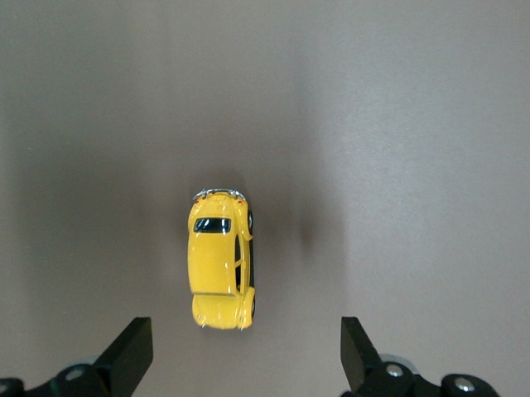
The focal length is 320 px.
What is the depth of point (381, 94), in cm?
22.2
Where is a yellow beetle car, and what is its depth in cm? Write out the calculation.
Position in the image: (219, 221)
Endpoints: (219, 188), (222, 328)
Apparent size = sqrt((222 - 219)^2 + (328 - 188)^2) = 140 px
Real size ≈ 10.5 cm
Distance from the camera = focal length * real size / apparent size = 320 * 10.5 / 140 = 24.0 cm
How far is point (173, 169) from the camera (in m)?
0.251
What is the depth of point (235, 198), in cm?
23.9
